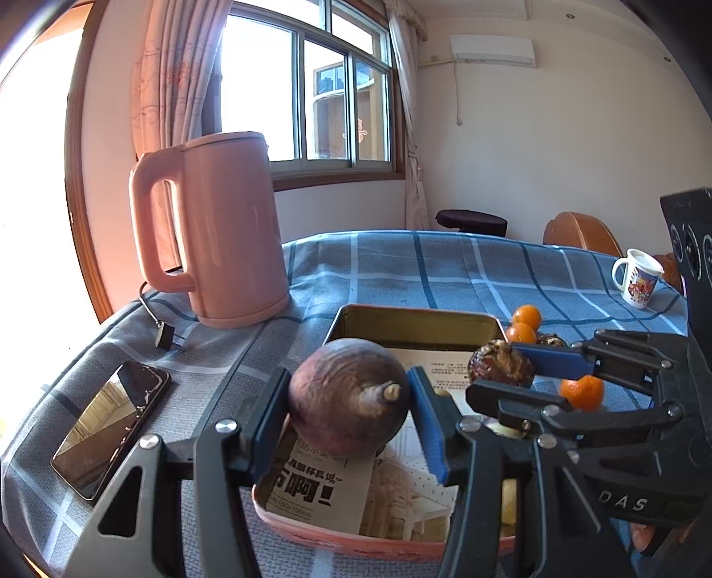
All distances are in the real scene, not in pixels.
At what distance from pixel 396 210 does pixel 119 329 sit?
227.2cm

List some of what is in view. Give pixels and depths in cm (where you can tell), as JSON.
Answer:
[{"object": "pink kettle", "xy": [218, 231], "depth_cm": 27.0}, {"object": "phone", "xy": [111, 427]}, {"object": "blue checked tablecloth", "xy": [400, 267], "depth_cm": 40.6}, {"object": "white mug", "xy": [636, 278]}, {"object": "metal tray", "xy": [413, 318], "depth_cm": 25.1}, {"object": "large purple round fruit", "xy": [349, 403], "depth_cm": 8.9}]

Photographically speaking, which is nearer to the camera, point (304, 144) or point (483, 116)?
point (304, 144)

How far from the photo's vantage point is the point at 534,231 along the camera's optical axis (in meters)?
2.00

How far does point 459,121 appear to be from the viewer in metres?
1.94

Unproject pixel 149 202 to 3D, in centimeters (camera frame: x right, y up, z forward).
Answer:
(-20.6, 10.6, 21.2)

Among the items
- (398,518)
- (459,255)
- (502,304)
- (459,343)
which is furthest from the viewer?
(459,255)

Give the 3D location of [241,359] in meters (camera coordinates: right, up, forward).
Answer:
(-0.101, -0.053, 0.241)

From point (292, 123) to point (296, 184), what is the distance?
0.39 m

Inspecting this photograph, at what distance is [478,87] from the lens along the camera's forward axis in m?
1.67

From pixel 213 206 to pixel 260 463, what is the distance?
0.27 meters

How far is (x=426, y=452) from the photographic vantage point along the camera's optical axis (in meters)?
0.08

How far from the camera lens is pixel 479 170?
6.782ft

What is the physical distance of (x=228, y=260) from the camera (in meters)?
0.29

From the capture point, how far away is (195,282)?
286mm

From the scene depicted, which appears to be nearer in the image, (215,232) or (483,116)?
(215,232)

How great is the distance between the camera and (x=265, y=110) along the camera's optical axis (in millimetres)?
1060

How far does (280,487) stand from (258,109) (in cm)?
144.6
